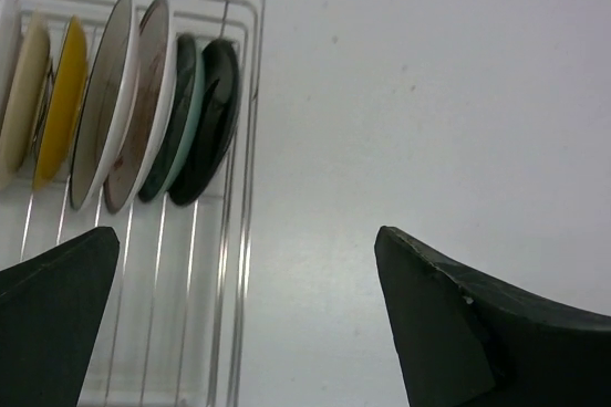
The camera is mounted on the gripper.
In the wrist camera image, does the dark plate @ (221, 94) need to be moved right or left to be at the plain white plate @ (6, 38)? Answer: left
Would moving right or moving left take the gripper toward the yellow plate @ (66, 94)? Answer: left
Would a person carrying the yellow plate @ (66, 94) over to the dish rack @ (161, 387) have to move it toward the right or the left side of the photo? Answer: right
